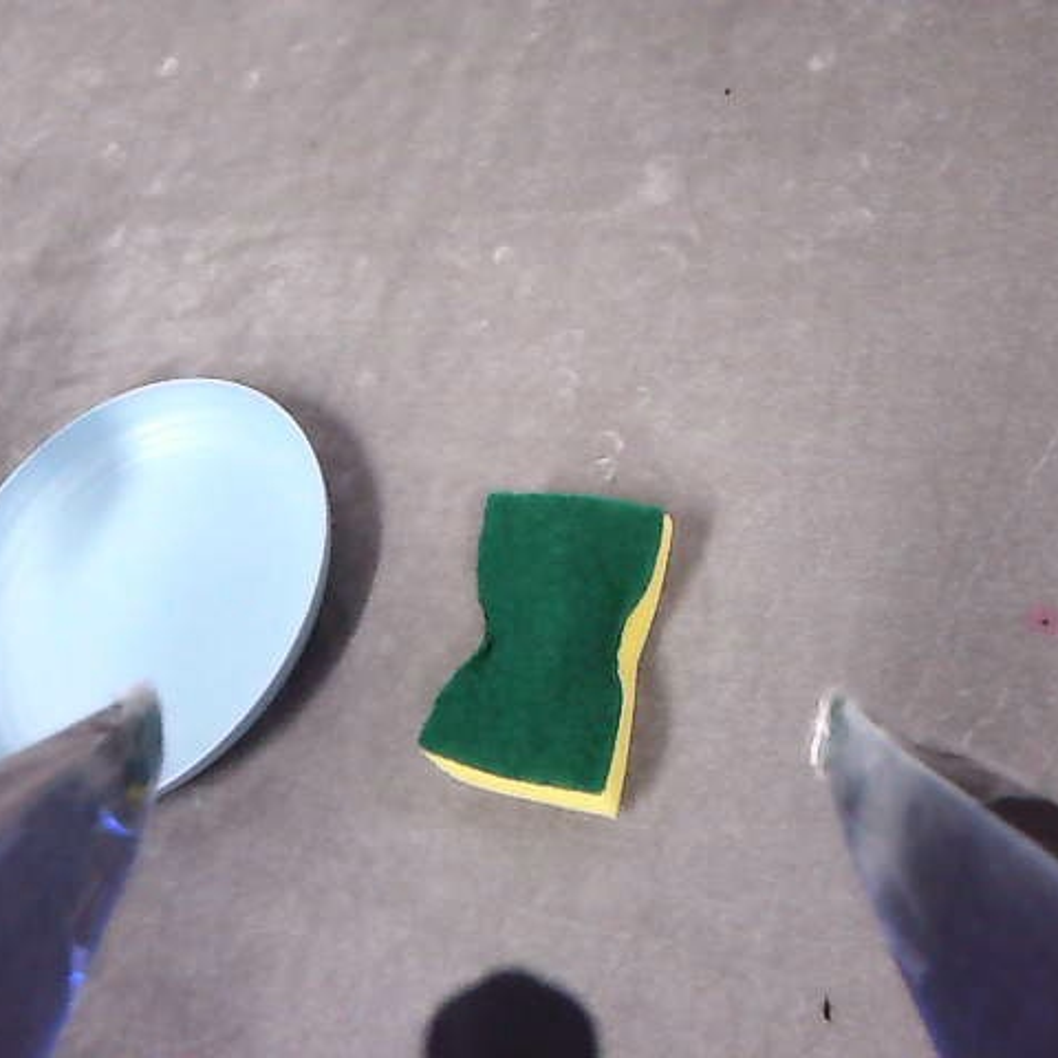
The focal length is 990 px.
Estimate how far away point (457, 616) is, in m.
0.38
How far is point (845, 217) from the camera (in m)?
0.40
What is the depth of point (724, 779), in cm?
32.2
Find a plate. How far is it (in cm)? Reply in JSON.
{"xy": [124, 574], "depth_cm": 44.7}
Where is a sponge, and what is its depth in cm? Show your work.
Location: (549, 649)
Edges: (515, 797), (575, 494)
Apparent size = sqrt((575 - 515)**2 + (797 - 494)**2) = 309 px
Real size ~ 10.4 cm
Distance from the camera = focal length * real size / apparent size = 990 * 10.4 / 309 = 33.3 cm
